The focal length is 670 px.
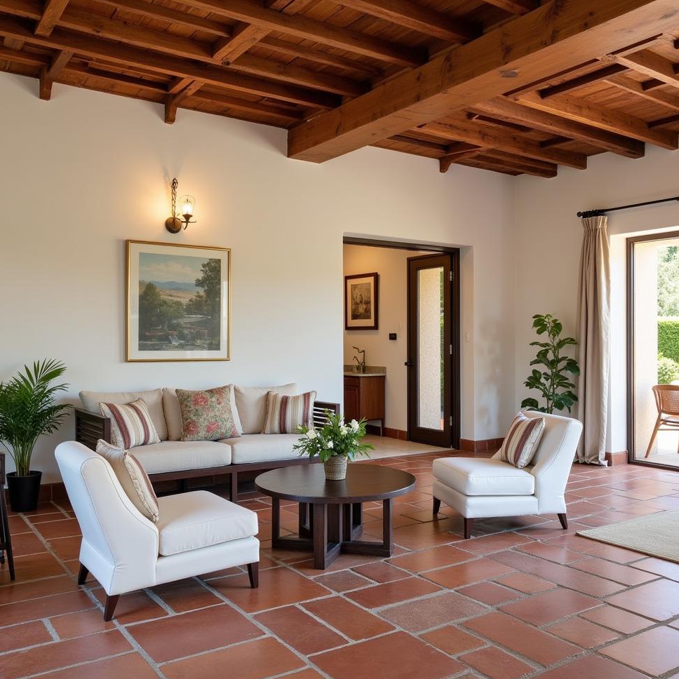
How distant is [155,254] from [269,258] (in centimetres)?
107

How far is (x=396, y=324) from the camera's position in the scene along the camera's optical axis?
8.71 metres

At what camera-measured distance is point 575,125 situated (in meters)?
6.20

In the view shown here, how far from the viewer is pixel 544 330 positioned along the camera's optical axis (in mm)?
7173

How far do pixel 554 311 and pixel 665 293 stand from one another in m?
1.19

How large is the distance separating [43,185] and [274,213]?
6.54 feet

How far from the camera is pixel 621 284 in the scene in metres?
7.09

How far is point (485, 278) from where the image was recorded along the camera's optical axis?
778 centimetres

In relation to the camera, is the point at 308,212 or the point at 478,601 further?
the point at 308,212

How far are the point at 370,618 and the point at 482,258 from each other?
543 cm

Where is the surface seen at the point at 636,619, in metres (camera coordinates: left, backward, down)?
(-1.36, -3.02, 1.28)

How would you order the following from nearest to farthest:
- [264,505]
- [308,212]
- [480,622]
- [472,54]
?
[480,622], [472,54], [264,505], [308,212]

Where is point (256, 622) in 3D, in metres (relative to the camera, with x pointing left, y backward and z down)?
(0.37, -2.99, 1.28)

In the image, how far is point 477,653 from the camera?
2.68 metres

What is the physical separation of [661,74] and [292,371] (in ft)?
12.8

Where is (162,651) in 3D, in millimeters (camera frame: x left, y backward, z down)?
(723, -2716, 1274)

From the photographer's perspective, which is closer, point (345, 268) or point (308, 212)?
point (308, 212)

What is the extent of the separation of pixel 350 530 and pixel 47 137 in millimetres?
3802

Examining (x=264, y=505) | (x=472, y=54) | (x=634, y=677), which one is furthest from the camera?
(x=264, y=505)

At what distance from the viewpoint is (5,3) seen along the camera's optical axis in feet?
13.2

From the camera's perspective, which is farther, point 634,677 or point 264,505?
point 264,505

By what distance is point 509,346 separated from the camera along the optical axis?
800 centimetres

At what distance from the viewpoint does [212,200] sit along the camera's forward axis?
5949 mm
